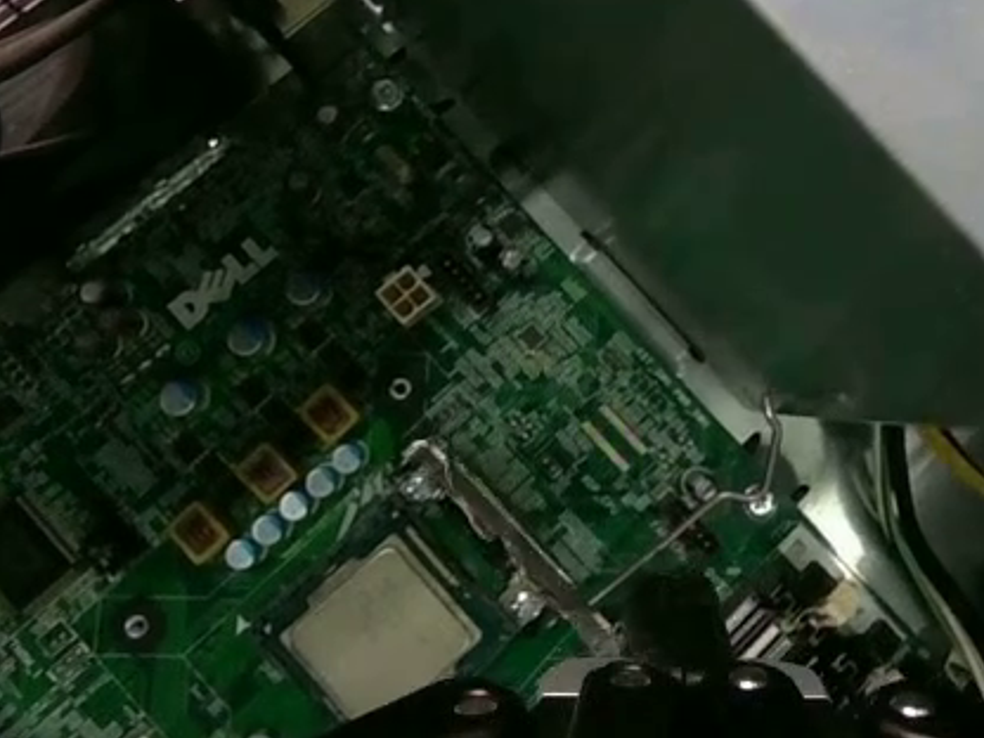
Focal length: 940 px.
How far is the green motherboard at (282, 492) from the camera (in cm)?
19.9
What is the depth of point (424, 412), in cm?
21.4
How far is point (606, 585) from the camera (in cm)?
21.2
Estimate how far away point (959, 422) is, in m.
0.124
